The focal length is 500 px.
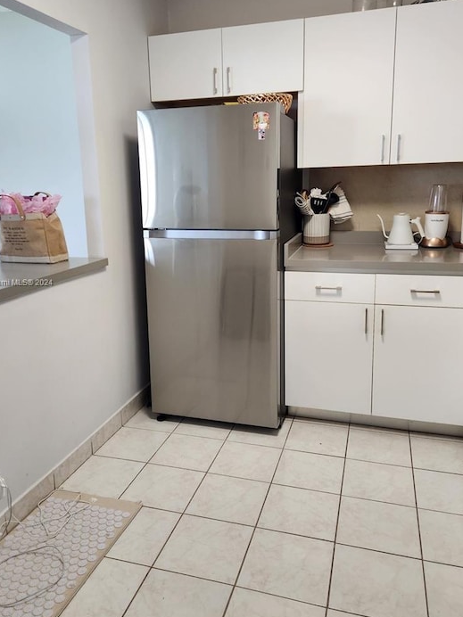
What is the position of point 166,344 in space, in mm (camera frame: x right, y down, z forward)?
(-344, 189, 2640)

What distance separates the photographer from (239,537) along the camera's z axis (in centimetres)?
185

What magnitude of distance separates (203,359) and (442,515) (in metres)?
1.25

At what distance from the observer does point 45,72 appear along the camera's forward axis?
9.73 ft

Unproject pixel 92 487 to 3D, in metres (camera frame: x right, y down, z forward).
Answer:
(-0.60, 0.76, 2.16)

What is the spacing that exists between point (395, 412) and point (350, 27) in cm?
188

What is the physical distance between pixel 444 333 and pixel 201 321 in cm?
116

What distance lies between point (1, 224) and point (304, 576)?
1.81 metres

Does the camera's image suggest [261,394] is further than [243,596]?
Yes

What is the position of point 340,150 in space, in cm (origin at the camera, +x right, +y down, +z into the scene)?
(55, -80, 250)

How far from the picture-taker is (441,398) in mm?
2412

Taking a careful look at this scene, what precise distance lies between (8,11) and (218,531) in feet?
10.4

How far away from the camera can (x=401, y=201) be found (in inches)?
110

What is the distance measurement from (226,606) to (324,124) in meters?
2.12

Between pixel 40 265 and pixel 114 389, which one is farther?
pixel 114 389

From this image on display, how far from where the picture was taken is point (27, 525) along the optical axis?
192cm

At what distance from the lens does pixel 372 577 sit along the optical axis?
1.66 metres

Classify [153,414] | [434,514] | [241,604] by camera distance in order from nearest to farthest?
[241,604], [434,514], [153,414]

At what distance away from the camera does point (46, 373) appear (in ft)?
6.77

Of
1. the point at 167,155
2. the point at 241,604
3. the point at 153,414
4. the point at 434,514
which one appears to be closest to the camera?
the point at 241,604

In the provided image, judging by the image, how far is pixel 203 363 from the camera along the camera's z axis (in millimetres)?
2588

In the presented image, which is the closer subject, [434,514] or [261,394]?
[434,514]

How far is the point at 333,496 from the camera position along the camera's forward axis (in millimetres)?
2068
